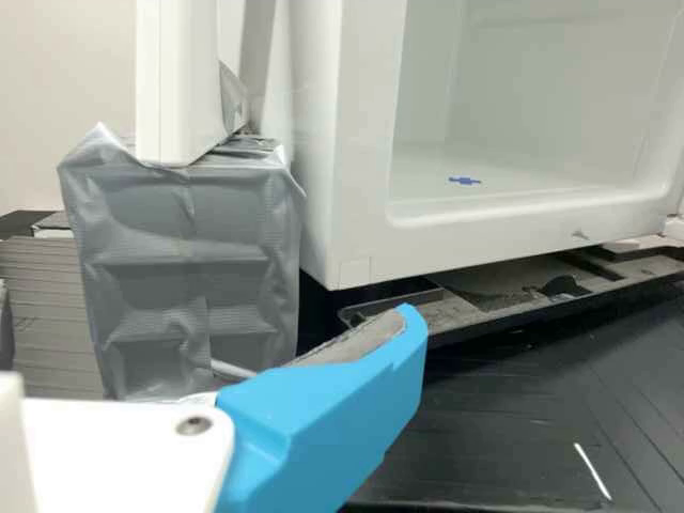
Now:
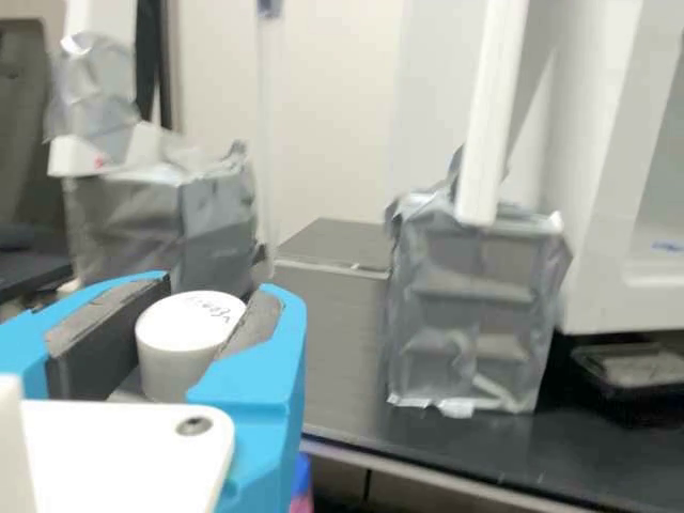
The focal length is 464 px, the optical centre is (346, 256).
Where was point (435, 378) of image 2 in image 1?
[163, 372]
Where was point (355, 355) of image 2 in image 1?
[89, 349]
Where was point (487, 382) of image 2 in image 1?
[230, 366]
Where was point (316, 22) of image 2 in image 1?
out of view
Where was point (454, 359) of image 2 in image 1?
[182, 344]
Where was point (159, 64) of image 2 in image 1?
out of view
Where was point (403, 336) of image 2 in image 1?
[103, 325]
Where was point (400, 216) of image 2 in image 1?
[71, 159]
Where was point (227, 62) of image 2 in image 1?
out of view
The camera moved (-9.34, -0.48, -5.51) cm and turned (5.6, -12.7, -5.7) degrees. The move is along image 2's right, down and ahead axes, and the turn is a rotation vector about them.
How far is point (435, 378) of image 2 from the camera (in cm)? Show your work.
Match in image 1: (163, 372)
Lens distortion: small
With the camera's turn undone = (163, 372) rotated by (-5.6, 12.7, 5.7) degrees = (258, 399)
Shift in x = 258 − 435 = -177 px
Pixels from centre = 258 − 346 = -88 px
Depth = (focal length × move right − pixels from centre × move ahead) ÷ shift = (464 × (-9.34) − (-88) × (-5.51)) ÷ (-177) = (-4333.76 − 484.88) ÷ (-177) = -4818.64 ÷ (-177) = 27.2 cm
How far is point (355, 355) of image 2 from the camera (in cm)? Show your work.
Match in image 1: (89, 349)
Lens distortion: small
With the camera's turn undone = (89, 349) rotated by (-5.6, 12.7, 5.7) degrees = (197, 367)
Shift in x = 197 − 355 = -158 px
Pixels from centre = 197 − 346 = -149 px
Depth = (focal length × move right − pixels from centre × move ahead) ÷ shift = (464 × (-9.34) − (-149) × (-5.51)) ÷ (-158) = (-4333.76 − 820.99) ÷ (-158) = -5154.75 ÷ (-158) = 32.6 cm
